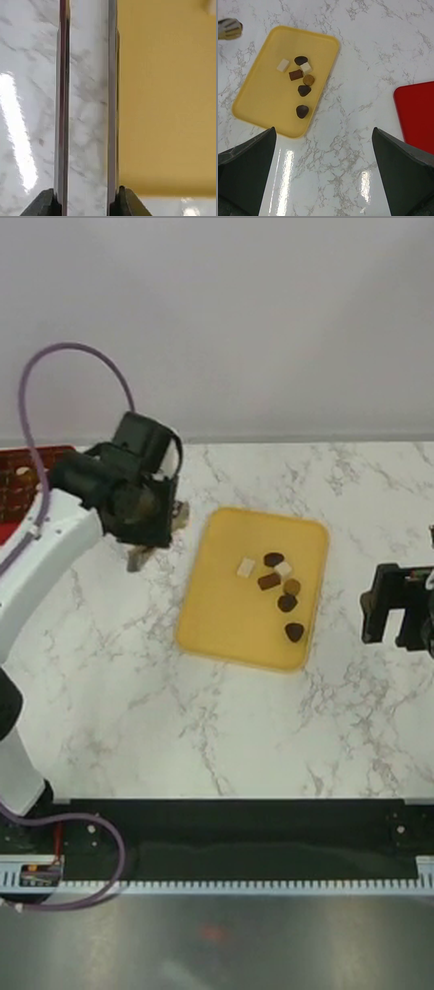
The photo places the yellow tray at x=199, y=100 at a depth of 33.9 cm.
The segment joining pixel x=51, y=119 and pixel x=141, y=100 has a length of 8.1 cm.
The estimated distance from the yellow tray at x=199, y=100 to pixel x=38, y=102 is 14.3 cm.
The distance between the lens and pixel x=141, y=100 is 33.4 cm.
From where the picture was taken, pixel x=164, y=113 is about 33.9 cm away.
Relative to the camera, pixel x=25, y=26 sits at a depth of 31.7 cm.
The camera is separated from pixel x=131, y=58 by 32.6 cm.
The camera is separated from pixel x=151, y=66 by 32.9 cm.
